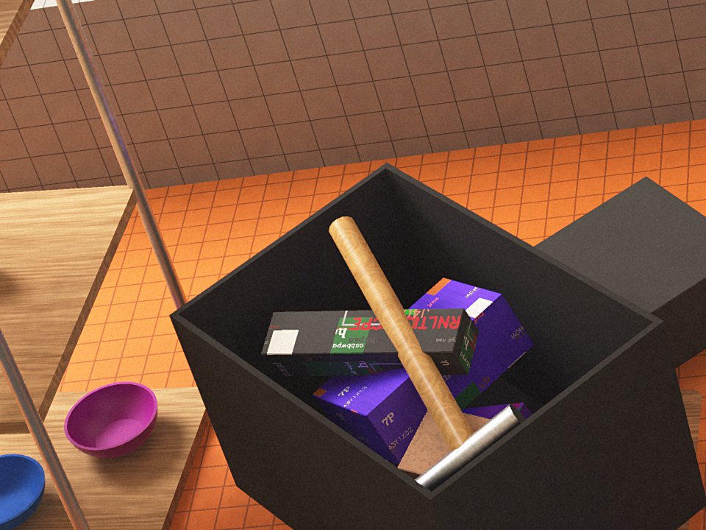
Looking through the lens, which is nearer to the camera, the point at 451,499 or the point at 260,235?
the point at 451,499

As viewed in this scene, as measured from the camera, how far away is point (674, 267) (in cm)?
250.3

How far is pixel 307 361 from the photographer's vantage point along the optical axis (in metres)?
2.39

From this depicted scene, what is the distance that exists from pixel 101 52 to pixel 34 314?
21.12 inches

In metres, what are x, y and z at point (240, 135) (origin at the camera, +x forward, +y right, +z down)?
(2.887, -0.122, -0.140)

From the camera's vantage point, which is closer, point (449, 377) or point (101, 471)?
point (449, 377)

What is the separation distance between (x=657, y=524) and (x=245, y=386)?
38.0 cm

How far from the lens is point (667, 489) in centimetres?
232.6

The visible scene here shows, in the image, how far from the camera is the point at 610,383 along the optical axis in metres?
2.22

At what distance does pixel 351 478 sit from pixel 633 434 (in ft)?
0.80

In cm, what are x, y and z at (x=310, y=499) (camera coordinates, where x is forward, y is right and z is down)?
(238.7, -3.8, 20.9)

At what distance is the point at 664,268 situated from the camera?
250.6 centimetres

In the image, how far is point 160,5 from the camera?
9.144 ft

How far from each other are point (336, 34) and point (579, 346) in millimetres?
556

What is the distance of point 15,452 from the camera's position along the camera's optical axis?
2645mm

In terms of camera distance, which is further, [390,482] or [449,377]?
[449,377]

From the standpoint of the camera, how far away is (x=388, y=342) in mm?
2351
